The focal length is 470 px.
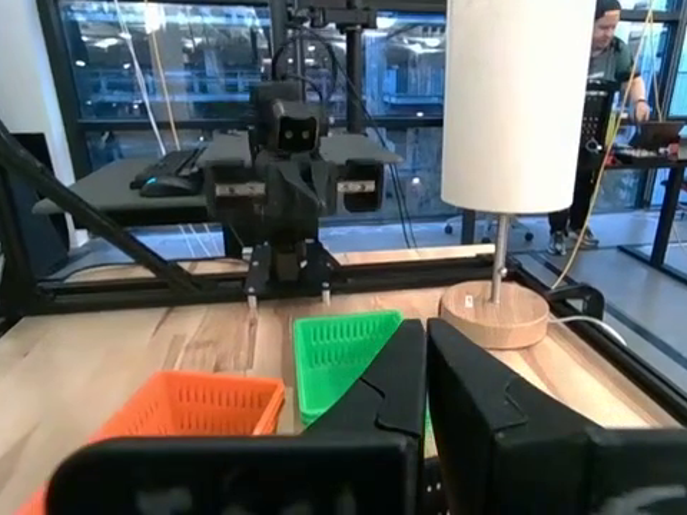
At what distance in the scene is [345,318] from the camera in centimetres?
48.3

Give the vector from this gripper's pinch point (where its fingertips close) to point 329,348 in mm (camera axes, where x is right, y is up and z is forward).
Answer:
(-33, -76, 381)

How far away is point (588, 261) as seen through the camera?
116.86 inches

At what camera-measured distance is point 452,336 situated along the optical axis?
0.303ft

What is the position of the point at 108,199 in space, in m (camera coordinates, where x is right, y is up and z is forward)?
(-0.490, 0.122, 1.017)

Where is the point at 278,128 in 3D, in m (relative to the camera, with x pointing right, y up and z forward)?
(-0.069, 0.141, 0.513)

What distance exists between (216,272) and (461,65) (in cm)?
46.4

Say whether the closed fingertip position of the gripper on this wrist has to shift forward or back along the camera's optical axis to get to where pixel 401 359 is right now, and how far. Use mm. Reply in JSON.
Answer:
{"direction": "back", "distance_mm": 27}

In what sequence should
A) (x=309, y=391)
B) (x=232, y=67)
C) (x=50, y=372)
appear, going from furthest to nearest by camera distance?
(x=232, y=67), (x=50, y=372), (x=309, y=391)

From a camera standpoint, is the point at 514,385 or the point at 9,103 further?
the point at 9,103

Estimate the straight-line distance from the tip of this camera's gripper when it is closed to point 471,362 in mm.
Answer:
29

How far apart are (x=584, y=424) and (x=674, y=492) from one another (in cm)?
2.5

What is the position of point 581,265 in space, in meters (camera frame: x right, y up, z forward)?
(1.565, -0.051, 2.920)

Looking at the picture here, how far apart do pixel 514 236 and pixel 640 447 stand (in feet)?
11.48

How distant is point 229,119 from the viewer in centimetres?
333.6

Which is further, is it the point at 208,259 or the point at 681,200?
the point at 681,200

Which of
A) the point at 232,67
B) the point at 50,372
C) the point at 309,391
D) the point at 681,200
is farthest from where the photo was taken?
the point at 681,200

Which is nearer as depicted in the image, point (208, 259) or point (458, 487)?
point (458, 487)

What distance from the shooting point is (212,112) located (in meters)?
3.30

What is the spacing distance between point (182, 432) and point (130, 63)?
3.34m

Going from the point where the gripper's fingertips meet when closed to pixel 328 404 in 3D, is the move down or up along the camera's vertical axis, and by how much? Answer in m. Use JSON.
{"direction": "down", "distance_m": 0.124}

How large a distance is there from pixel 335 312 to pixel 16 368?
1.196 feet

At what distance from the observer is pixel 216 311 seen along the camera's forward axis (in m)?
0.66

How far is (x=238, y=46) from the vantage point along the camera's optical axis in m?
3.19

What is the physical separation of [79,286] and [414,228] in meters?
2.96

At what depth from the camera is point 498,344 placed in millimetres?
542

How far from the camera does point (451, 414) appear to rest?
0.08 meters
